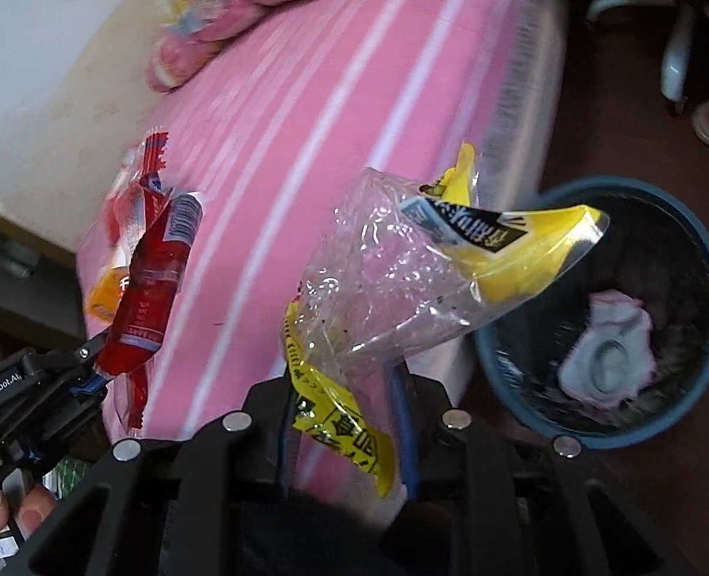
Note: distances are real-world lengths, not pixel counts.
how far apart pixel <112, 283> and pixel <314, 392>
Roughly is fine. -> 16 inches
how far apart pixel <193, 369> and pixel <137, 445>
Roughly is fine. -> 11 inches
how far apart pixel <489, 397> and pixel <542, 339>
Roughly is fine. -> 6 inches
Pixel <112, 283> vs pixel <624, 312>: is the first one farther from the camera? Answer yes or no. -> no
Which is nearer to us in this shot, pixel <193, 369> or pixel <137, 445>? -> pixel <137, 445>
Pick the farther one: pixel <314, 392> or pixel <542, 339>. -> pixel <542, 339>
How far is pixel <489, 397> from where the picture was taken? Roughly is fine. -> 23 inches
